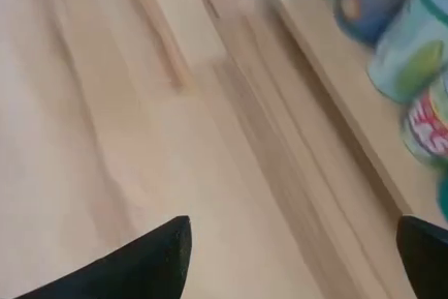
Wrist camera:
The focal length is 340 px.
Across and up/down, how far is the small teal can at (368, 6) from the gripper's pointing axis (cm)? Move 7.4 centimetres right and 8.7 centimetres up.
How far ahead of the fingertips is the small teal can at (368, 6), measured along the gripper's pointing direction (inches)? About 8.6 inches.
